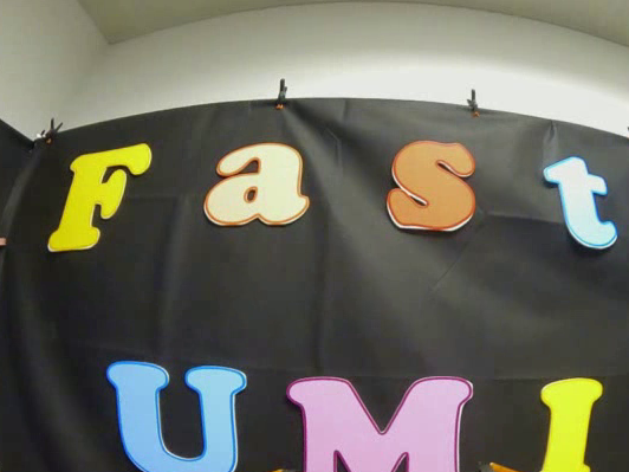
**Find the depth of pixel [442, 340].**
Approx. 0.680 m.

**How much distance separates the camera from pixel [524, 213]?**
Approx. 0.785 m.

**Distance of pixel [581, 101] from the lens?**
Approx. 1.009 m.

